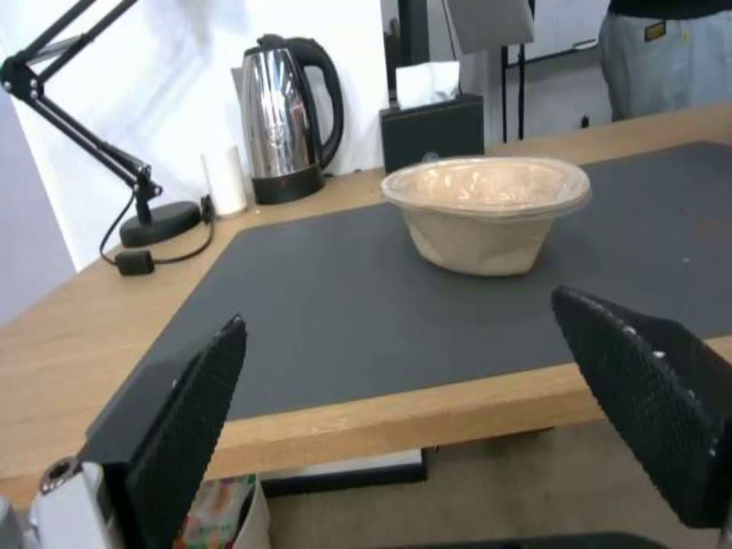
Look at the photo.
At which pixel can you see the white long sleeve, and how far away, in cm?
I'd need a view that shows the white long sleeve, and this one doesn't.
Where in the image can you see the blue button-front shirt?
I can't see the blue button-front shirt here.
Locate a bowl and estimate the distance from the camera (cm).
<486, 210>, 28.9 centimeters
